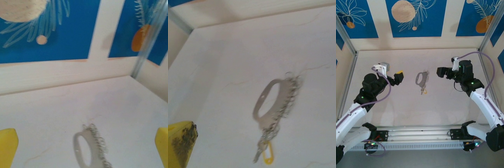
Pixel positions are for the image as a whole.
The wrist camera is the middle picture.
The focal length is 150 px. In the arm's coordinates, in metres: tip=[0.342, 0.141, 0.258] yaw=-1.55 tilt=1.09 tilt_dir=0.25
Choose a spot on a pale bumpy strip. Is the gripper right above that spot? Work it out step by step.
Pale bumpy strip: pixel (288, 94)
Where the gripper would land: (324, 159)
Error right in the picture ≈ -0.060 m
Error up in the picture ≈ 0.144 m
Picture right, in the arm's axes = (cos(yaw), sin(yaw)) = (cos(-1.55), sin(-1.55)) = (0.021, -1.000)
Picture up, in the arm's axes = (-sin(yaw), cos(yaw)) = (1.000, 0.021)
Move = error right · picture right + error up · picture up = -0.060 · (0.021, -1.000) + 0.144 · (1.000, 0.021) = (0.143, 0.063) m
Target = tip + move = (0.342, 0.141) + (0.143, 0.063) = (0.485, 0.204) m
Distance to move = √(0.143² + 0.063²) = 0.156 m
Lined up (within 0.02 m)? 0.156 ≥ 0.02, so no
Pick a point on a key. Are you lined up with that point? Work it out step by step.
Key: pixel (261, 145)
Where the gripper would land: (324, 159)
Error right in the picture ≈ -0.130 m
Error up in the picture ≈ 0.031 m
Picture right, in the arm's axes = (cos(yaw), sin(yaw)) = (cos(-1.55), sin(-1.55)) = (0.021, -1.000)
Picture up, in the arm's axes = (-sin(yaw), cos(yaw)) = (1.000, 0.021)
Move = error right · picture right + error up · picture up = -0.130 · (0.021, -1.000) + 0.031 · (1.000, 0.021) = (0.028, 0.131) m
Target = tip + move = (0.342, 0.141) + (0.028, 0.131) = (0.370, 0.272) m
Distance to move = √(0.028² + 0.131²) = 0.134 m
Lined up (within 0.02 m)? 0.134 ≥ 0.02, so no
